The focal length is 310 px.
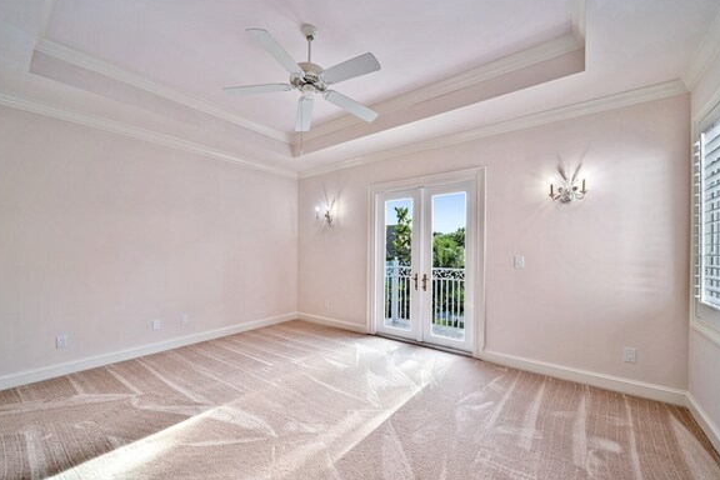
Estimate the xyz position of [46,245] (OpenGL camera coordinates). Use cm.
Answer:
(-314, -6, -317)

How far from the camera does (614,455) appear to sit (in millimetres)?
1942

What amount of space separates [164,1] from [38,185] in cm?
229

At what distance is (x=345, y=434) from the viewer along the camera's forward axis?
2.20 m

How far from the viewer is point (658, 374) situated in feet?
8.63

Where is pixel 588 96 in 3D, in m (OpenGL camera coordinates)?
(2.13, 1.33, -2.90)

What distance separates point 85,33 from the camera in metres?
2.56

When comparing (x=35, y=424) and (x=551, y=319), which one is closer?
(x=35, y=424)

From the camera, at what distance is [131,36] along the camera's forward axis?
261cm

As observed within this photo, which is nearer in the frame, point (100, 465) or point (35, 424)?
point (100, 465)

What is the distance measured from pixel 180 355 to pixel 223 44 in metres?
3.41

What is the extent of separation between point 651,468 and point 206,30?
4.31m

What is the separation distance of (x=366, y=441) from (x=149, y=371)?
257 centimetres

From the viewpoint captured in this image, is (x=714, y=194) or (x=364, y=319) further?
(x=364, y=319)

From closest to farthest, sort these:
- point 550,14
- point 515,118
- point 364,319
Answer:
point 550,14 → point 515,118 → point 364,319

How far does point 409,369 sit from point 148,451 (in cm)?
235

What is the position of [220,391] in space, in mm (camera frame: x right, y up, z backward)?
(-1290, -1412, -2863)

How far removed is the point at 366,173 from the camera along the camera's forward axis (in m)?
4.83

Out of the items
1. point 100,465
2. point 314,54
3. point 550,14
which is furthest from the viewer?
point 314,54

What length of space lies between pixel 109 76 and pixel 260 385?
10.8 ft

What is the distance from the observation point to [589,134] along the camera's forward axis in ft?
9.89

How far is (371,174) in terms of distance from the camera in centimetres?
477

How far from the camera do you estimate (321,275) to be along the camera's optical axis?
537cm
